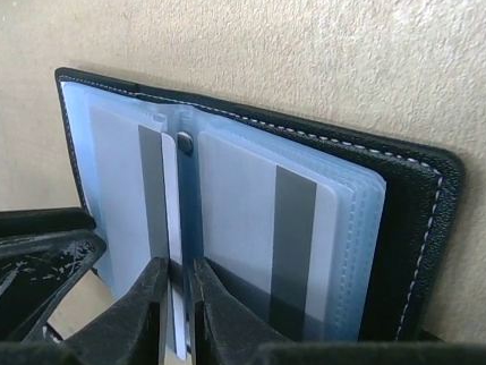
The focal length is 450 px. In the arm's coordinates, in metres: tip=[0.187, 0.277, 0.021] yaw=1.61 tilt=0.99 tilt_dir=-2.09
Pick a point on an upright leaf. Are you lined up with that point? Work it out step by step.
Upright leaf: pixel (172, 213)
Spot straight below the gripper: (178, 266)
Gap right in the image ≈ 0.003 m
Gap up in the image ≈ 0.022 m
Image right, in the arm's axes = (cos(yaw), sin(yaw)) = (cos(1.61), sin(1.61)) = (-0.039, 0.999)
Image up, in the arm's axes = (-sin(yaw), cos(yaw)) = (-0.999, -0.039)
Move = gap right × image right + gap up × image up = 0.003 × (-0.039, 0.999) + 0.022 × (-0.999, -0.039) = (-0.022, 0.002) m
Target = tip + move = (0.187, 0.277) + (-0.022, 0.002) = (0.165, 0.279) m
Length of the move = √((-0.022)² + 0.002²) = 0.022 m
Lined up (within 0.02 m)? 0.022 ≥ 0.02, so no
